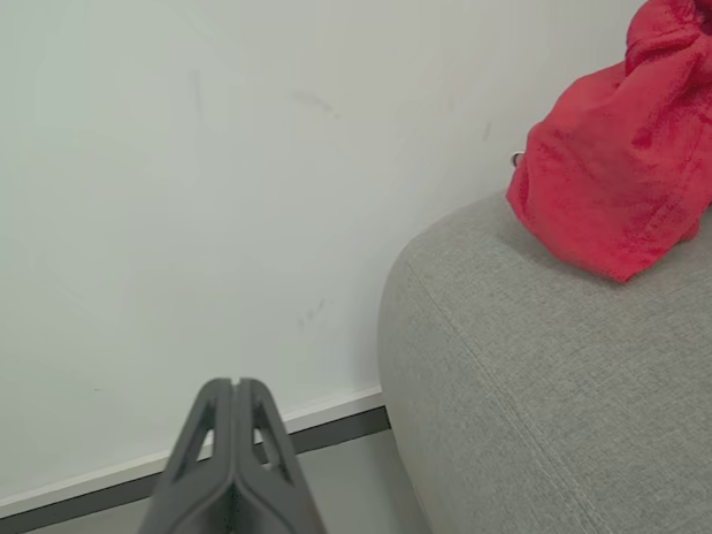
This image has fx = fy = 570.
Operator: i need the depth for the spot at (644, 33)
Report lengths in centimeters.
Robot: 36.9 cm.
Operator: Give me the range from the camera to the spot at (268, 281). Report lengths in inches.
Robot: 25.7 in.
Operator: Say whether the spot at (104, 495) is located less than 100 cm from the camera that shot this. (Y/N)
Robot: Y.
